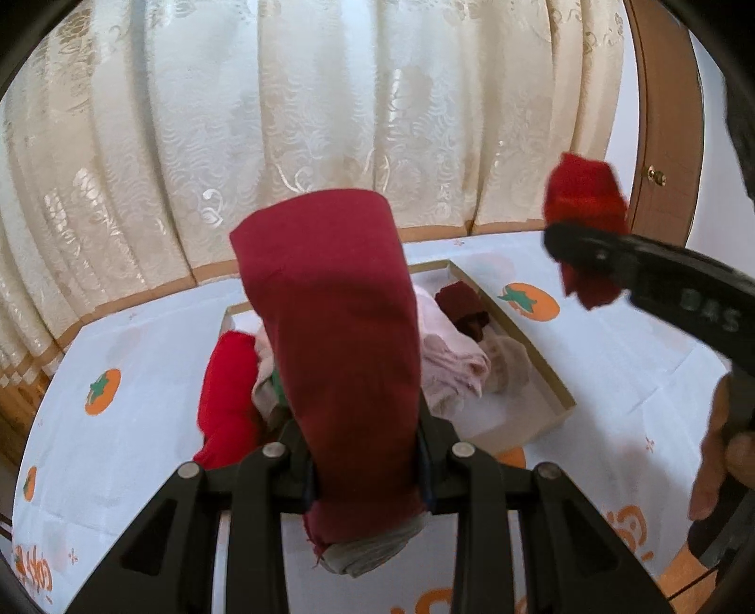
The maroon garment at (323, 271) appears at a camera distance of 0.08 metres.
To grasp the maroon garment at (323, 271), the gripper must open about 0.05 metres.
